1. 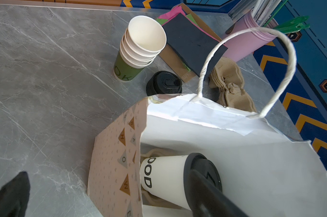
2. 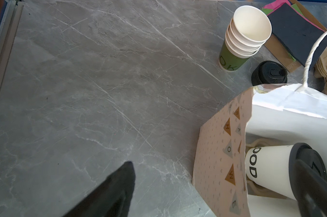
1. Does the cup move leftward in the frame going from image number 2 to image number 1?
yes
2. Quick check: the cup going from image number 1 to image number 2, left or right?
right
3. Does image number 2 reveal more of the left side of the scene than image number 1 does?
yes
